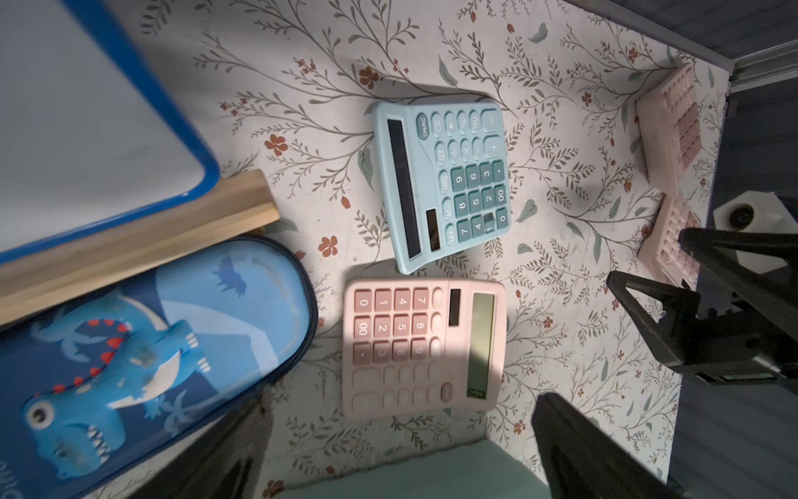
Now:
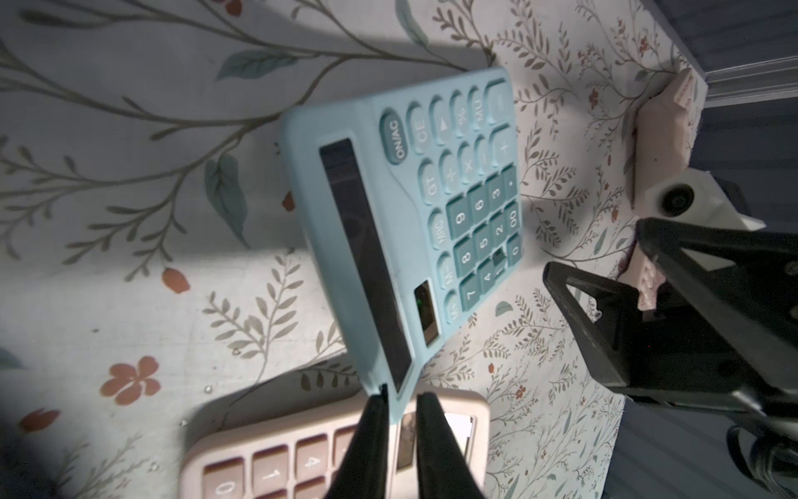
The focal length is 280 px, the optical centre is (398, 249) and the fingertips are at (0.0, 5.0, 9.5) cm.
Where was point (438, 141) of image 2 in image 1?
[448, 133]
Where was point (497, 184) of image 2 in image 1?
[488, 168]
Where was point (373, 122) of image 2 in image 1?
[413, 117]
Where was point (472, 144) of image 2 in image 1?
[470, 140]
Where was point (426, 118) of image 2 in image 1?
[441, 120]
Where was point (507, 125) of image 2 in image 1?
[496, 135]
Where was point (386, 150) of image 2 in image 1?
[418, 131]
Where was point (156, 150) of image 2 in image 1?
[342, 146]
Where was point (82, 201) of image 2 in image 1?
[319, 166]
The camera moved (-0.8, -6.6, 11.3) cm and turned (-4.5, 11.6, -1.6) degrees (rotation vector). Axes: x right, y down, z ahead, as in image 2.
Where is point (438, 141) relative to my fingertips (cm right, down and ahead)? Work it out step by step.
Same point in image 1: (448, 133)
Lens distortion: small, but non-square pixels can throw off triangulation
Estimated depth ~ 11.5 cm
Right of the camera ~ 1.7 cm
Down from the camera ~ -4.1 cm
Offset = (right, down, depth) - fingertips = (1.7, -4.1, 11.5) - (0.0, 5.0, 9.5) = (1.7, -9.1, 2.0) cm
Between the fingers? no
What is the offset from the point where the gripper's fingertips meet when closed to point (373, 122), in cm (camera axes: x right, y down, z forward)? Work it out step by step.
Same point in image 1: (413, 117)
Lens distortion: small, but non-square pixels can throw off triangulation
Estimated depth ~ 9.2 cm
Right of the camera ~ -0.8 cm
Down from the camera ~ -3.9 cm
Offset = (right, down, depth) - fingertips = (-0.8, -3.9, 9.2) - (0.0, 5.0, 9.5) = (-0.8, -8.9, -0.3) cm
Between the fingers? no
